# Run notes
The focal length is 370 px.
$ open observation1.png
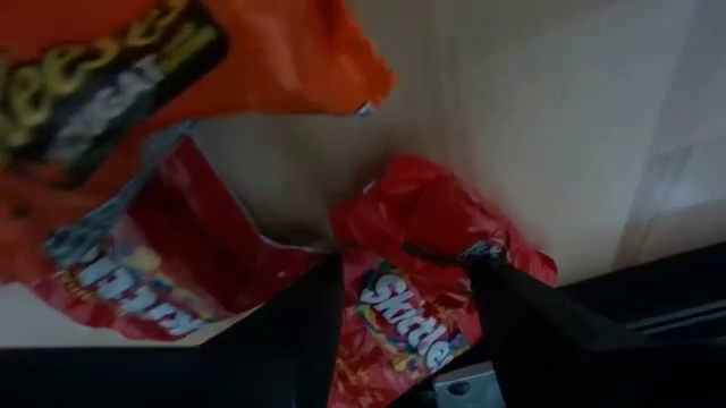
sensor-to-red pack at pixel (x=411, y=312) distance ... 10.8 centimetres.
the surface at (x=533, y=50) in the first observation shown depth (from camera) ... 6.7 centimetres.
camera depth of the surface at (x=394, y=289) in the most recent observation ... 10.3 centimetres.
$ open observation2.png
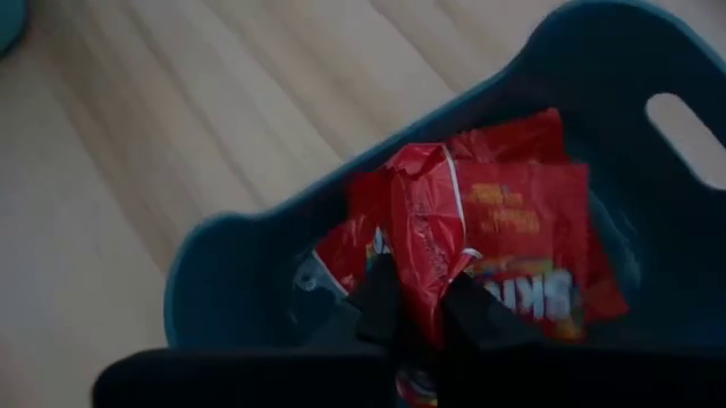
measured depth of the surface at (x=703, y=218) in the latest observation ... 11.1 centimetres.
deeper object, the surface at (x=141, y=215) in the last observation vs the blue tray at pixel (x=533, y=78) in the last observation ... The surface at (x=141, y=215) in the last observation.
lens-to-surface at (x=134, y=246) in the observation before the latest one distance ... 7.9 centimetres.
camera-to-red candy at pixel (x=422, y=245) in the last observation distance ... 9.1 centimetres.
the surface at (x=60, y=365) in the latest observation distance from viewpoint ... 14.8 centimetres.
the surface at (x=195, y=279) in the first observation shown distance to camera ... 8.7 centimetres.
